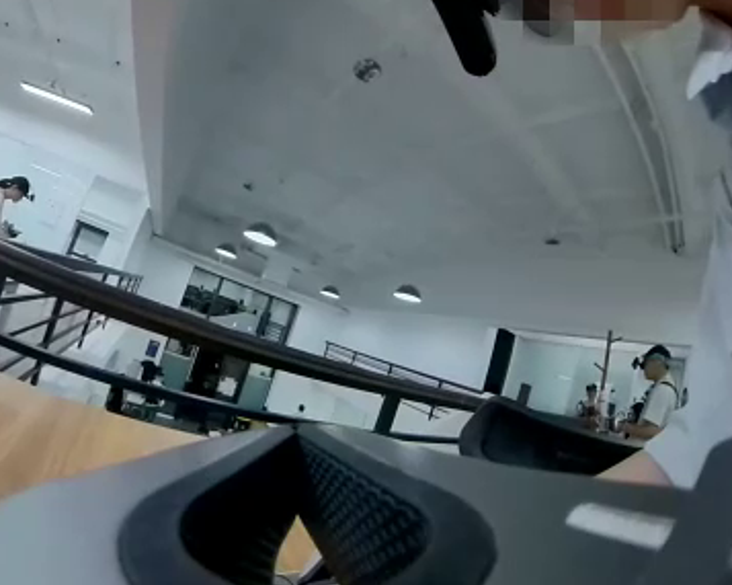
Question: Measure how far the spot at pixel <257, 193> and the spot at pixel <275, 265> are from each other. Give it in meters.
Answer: Around 1.77 m.

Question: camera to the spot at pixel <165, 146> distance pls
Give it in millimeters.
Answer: It's 2280 mm away.

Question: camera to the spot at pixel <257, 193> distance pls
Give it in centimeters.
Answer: Looks like 554 cm.

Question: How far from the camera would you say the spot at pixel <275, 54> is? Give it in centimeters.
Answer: Maybe 253 cm.

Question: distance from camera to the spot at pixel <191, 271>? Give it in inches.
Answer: 230 in, roughly.

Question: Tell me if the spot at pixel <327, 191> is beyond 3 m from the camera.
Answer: yes

